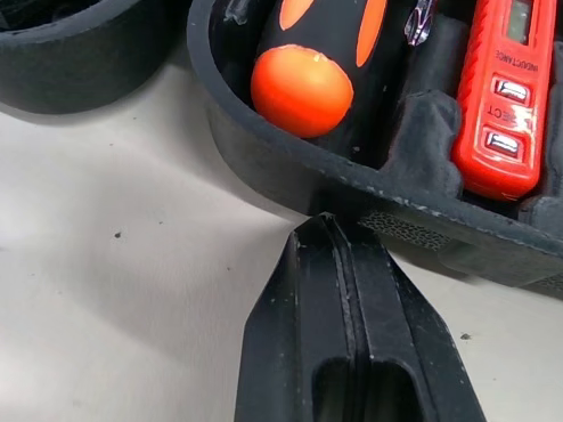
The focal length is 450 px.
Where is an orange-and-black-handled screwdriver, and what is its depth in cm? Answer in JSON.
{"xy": [323, 27], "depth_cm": 9.0}
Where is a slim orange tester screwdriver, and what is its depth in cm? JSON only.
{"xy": [505, 76], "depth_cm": 9.5}
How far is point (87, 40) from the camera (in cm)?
8.8
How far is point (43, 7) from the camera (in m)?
0.100
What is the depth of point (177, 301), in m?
0.093
